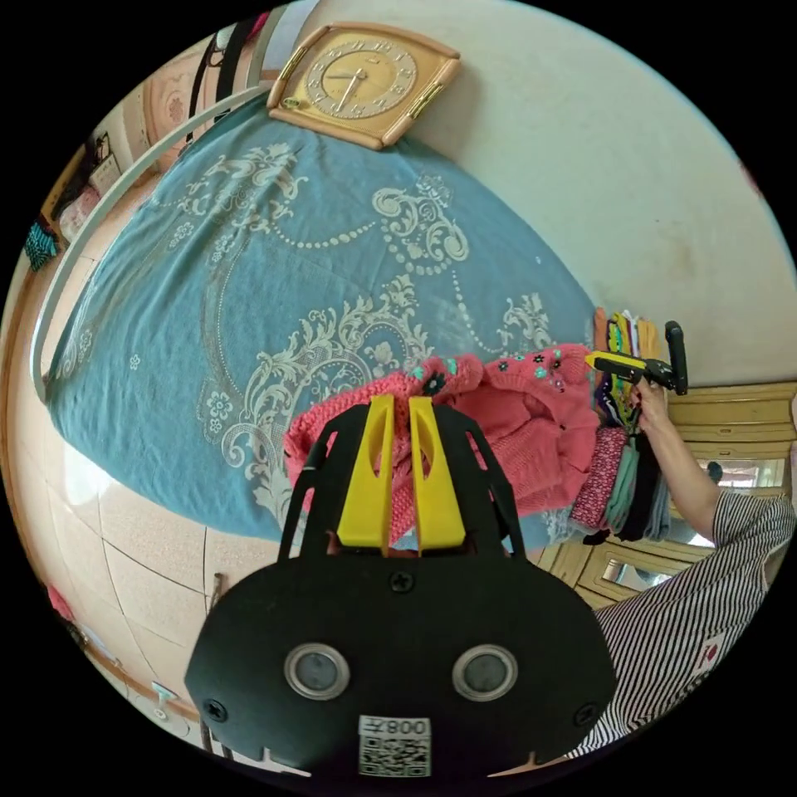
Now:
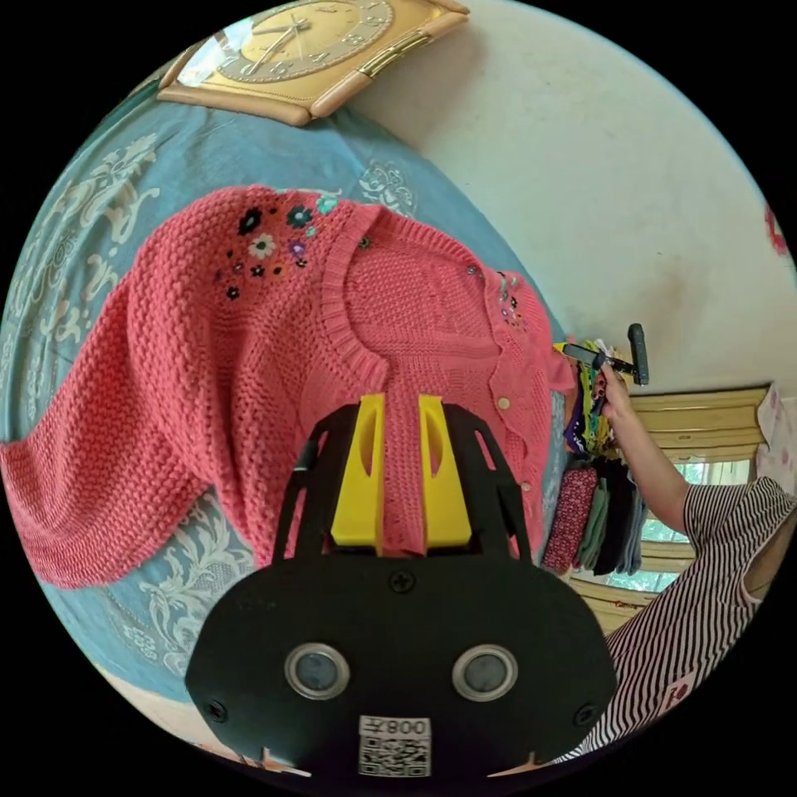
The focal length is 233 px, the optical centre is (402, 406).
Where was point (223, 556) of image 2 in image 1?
[325, 340]
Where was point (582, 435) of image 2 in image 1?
[611, 394]
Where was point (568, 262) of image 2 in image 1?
[583, 239]
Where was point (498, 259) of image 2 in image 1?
[519, 235]
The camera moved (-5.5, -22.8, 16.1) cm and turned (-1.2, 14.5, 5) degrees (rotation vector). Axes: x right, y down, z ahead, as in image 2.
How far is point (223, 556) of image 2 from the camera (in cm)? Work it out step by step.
In image 1: (325, 340)
Lens distortion: too large to triangulate
Depth ≈ 14.2 cm
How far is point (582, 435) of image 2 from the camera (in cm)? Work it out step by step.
In image 1: (611, 394)
Lens distortion: too large to triangulate
Depth ≈ 69.0 cm
